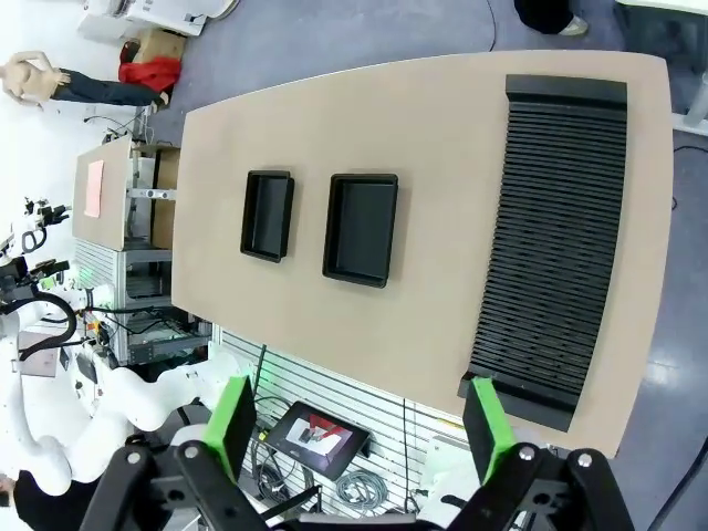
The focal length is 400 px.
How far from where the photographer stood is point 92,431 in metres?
0.833

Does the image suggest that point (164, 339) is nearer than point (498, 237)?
No

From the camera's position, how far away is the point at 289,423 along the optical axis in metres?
0.973

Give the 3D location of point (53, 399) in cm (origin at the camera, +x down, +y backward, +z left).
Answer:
(104.6, -256.0, 253.7)

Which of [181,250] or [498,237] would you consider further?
[181,250]

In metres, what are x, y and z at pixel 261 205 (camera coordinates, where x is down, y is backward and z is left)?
(-0.162, -0.871, 0.206)

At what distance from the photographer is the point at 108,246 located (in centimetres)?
187.0

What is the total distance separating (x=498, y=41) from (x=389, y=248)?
48.53 inches

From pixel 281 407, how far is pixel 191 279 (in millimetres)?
447

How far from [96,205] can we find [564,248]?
2.380 m

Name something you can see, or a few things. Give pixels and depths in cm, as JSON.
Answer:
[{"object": "trays", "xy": [268, 216], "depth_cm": 86.1}]

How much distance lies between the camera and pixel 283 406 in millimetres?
1070

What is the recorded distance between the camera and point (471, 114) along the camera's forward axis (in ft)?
1.884

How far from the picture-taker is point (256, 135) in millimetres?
878

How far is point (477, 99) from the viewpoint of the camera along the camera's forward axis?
566mm

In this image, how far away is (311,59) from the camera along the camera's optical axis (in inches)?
74.75

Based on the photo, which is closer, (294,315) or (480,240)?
(480,240)

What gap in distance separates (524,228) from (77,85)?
318.7 cm
